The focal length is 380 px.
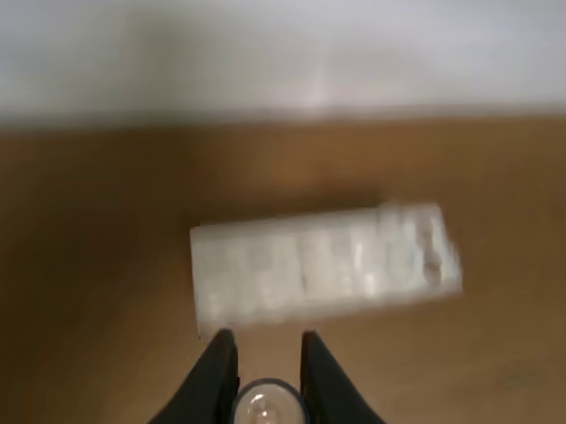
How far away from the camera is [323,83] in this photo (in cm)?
36.8

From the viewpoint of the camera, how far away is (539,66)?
0.379 metres

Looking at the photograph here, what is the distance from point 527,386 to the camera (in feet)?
1.104

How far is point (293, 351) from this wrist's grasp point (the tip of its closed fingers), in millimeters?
239

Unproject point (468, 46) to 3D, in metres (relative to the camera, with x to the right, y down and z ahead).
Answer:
(0.163, -0.146, 0.340)

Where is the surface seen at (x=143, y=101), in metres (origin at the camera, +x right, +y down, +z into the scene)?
(-0.135, -0.106, 0.362)

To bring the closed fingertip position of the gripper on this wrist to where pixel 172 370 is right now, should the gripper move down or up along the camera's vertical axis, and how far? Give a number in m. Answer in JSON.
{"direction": "down", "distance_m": 0.092}

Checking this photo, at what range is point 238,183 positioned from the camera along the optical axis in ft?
1.194

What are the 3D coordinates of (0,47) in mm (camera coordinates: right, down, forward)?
(-215, -125, 280)

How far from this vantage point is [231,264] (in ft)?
0.820

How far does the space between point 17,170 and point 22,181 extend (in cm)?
1.4

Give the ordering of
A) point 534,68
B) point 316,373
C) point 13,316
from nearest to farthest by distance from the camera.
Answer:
1. point 316,373
2. point 13,316
3. point 534,68

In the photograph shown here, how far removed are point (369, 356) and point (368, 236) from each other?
12.3 centimetres

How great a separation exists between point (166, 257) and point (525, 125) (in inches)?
16.15

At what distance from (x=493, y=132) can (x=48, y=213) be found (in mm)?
458

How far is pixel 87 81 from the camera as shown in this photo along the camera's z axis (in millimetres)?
326

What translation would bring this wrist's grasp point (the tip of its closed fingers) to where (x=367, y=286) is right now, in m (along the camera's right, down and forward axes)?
(0.061, 0.015, 0.166)

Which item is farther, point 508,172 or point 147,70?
point 508,172

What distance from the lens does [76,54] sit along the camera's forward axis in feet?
0.973

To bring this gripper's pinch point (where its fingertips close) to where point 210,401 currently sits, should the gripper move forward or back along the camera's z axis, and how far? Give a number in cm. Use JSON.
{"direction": "back", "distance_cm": 3.1}

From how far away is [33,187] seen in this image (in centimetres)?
33.6

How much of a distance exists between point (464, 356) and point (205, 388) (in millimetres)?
334

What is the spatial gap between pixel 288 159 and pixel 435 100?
17.6cm

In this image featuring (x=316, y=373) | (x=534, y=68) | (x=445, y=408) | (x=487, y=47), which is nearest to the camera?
(x=316, y=373)

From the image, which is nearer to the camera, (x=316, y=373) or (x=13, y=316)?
(x=316, y=373)

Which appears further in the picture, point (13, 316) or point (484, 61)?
point (484, 61)

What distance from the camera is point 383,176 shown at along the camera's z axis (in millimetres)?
388
